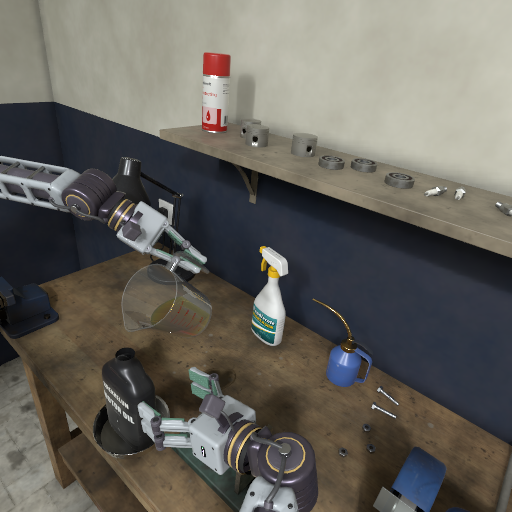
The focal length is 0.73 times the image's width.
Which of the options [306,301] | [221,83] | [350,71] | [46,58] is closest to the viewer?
[350,71]

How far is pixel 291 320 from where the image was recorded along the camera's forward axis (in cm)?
117.5

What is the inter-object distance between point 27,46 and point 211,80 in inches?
46.71

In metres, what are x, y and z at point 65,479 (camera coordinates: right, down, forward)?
(-0.751, 0.881, 1.501)

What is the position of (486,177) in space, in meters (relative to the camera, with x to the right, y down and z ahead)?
(0.438, -0.149, 0.723)

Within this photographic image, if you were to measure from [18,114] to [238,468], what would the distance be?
1770mm

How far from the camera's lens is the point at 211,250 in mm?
1340

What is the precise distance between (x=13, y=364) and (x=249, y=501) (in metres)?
2.093

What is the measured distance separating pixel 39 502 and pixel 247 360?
115.0 cm

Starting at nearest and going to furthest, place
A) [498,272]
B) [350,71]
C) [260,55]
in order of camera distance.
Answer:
[498,272]
[350,71]
[260,55]

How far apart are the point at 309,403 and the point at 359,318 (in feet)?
0.864

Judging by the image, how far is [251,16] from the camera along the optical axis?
3.080 ft

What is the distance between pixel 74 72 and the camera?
1548 mm

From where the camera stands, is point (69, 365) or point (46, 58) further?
point (46, 58)

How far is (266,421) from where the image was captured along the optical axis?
852mm

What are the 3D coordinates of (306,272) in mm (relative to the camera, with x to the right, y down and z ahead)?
(145, 47, 1089)

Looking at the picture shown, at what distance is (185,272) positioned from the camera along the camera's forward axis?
1.324m

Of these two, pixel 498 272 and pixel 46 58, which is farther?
pixel 46 58

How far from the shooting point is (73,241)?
2.077m

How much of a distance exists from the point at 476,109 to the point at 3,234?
6.358 feet

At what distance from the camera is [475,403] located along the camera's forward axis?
2.900 ft

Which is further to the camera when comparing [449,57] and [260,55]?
[260,55]

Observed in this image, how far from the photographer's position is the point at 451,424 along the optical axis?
2.920 feet
